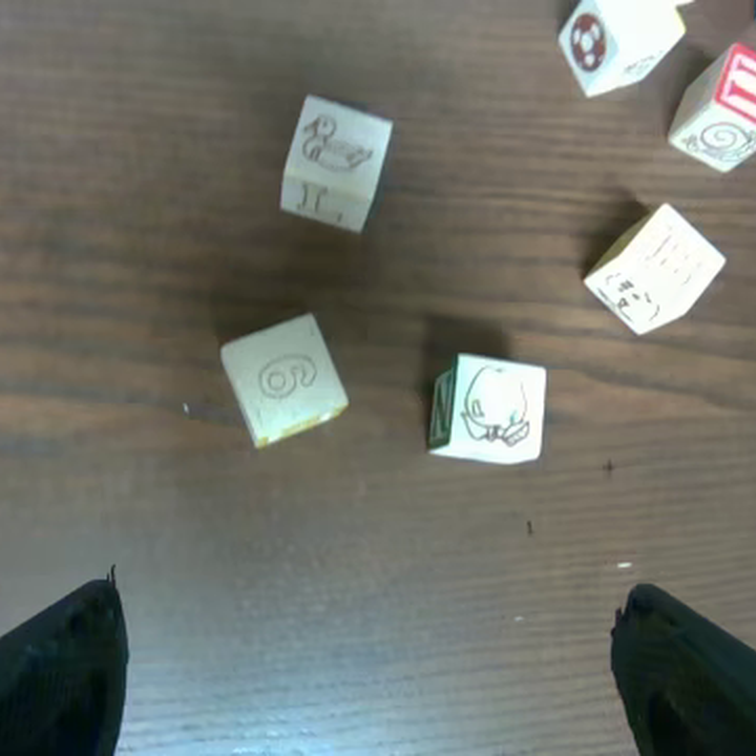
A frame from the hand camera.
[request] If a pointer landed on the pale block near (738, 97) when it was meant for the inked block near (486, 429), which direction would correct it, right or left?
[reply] Left
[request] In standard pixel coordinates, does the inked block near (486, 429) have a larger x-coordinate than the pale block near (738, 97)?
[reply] No
